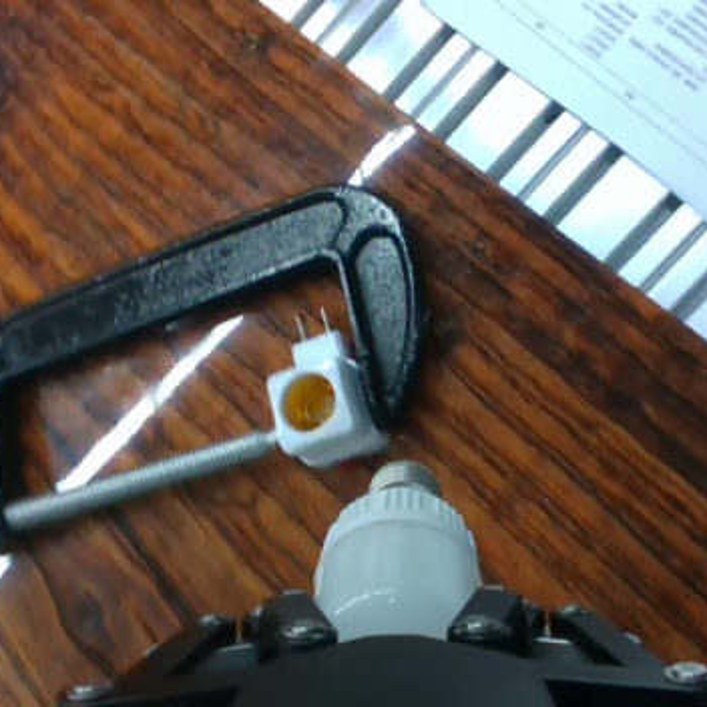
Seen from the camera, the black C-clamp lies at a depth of 18.8 inches.
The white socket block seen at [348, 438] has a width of 1.7 inches.
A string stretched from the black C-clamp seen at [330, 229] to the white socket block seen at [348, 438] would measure 4.5 inches.
